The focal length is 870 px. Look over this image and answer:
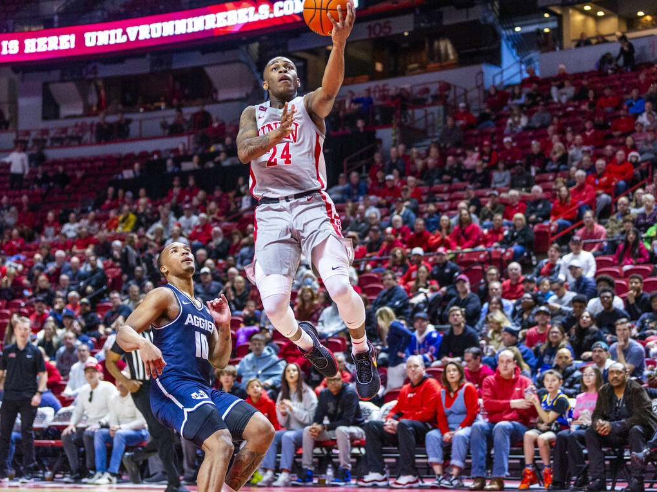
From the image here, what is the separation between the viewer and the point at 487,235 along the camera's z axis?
14.2 meters

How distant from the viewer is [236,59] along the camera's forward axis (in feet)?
96.4

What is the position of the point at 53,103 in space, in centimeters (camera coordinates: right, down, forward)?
(-985, -512, 3114)

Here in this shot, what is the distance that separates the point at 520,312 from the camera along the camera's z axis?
452 inches

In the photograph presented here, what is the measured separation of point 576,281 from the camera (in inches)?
454

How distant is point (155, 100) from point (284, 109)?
88.8ft

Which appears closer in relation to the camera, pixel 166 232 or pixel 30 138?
pixel 166 232

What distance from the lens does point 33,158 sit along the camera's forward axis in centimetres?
2785

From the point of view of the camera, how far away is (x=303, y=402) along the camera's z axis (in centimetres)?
1049

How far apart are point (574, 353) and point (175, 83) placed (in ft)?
76.5

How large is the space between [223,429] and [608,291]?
6415 millimetres

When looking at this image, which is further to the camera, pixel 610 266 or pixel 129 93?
pixel 129 93

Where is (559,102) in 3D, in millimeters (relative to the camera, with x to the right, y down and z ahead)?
(5188, -3225, 19627)

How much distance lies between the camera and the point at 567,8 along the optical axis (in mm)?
25597

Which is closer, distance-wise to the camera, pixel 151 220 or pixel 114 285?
pixel 114 285

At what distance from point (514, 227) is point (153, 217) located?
396 inches

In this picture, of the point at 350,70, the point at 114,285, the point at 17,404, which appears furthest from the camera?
the point at 350,70

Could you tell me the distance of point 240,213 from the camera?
19.9 meters

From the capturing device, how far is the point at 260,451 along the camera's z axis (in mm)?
5539

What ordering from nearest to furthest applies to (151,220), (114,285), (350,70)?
(114,285), (151,220), (350,70)

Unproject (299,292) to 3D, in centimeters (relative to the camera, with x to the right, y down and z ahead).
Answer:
(-43, 69, 1281)

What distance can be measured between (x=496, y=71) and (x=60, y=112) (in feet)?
51.0

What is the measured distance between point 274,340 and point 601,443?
6.10m
